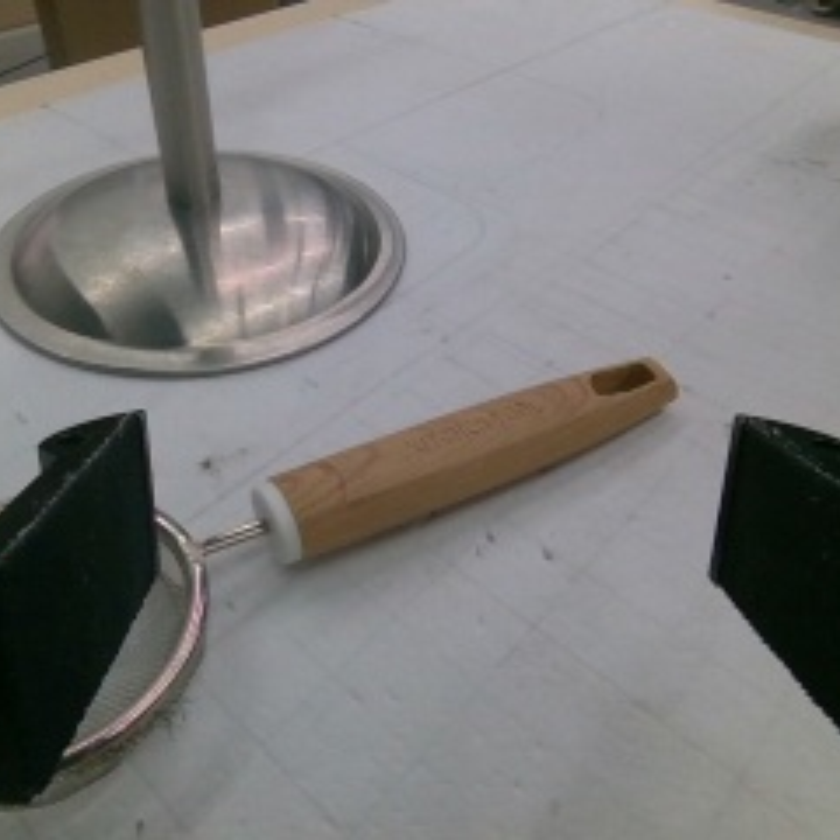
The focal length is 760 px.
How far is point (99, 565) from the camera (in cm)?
8.5
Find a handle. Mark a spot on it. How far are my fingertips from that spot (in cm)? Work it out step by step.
Where the fingertips would meet: at (425, 470), depth ≈ 11.4 cm
Handle: at (449, 460), depth ≈ 18.2 cm
Forward = object depth - fingertip depth = 18.2 - 11.4 = 6.8 cm
Right of the fingertips ≈ 1.2 cm
Down from the fingertips ≈ 0.2 cm
Straight-line distance = sqrt(forward^2 + right^2 + down^2) = sqrt(6.8^2 + 1.2^2 + 0.2^2) = 6.9 cm
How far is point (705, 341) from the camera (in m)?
0.246
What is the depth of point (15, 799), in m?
0.070
